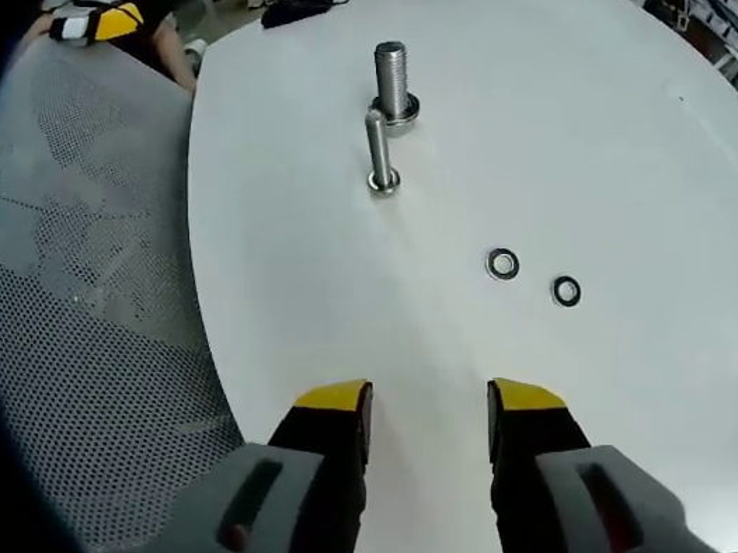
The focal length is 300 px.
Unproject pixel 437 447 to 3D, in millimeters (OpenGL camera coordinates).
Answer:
(31, -89, -132)

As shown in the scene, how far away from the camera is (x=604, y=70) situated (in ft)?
0.658

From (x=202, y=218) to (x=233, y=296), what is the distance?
0.076 m

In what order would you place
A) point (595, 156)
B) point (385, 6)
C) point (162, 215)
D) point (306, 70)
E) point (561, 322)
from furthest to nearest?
1. point (385, 6)
2. point (306, 70)
3. point (162, 215)
4. point (595, 156)
5. point (561, 322)

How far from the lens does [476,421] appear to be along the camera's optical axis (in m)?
0.133

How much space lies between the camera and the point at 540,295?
0.146 m

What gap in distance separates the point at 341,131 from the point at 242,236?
107 millimetres

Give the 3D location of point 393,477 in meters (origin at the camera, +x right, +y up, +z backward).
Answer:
(0.008, -0.106, -0.130)

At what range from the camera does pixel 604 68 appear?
203 millimetres

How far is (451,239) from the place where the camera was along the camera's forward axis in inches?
6.50

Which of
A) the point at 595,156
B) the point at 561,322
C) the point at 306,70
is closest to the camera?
the point at 561,322

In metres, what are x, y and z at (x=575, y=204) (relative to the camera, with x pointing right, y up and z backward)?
(0.137, 0.047, -0.159)

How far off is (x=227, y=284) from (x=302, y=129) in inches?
5.18

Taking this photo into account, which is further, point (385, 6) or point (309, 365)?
point (385, 6)

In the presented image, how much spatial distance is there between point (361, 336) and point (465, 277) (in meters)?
0.065

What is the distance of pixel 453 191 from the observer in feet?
0.573

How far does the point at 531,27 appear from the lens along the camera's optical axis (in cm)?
24.0

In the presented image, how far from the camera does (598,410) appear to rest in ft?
0.390

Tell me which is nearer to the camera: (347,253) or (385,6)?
(347,253)

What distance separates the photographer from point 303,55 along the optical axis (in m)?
0.262

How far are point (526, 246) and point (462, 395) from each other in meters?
0.093

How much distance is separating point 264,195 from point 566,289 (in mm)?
207

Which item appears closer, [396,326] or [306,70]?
[396,326]
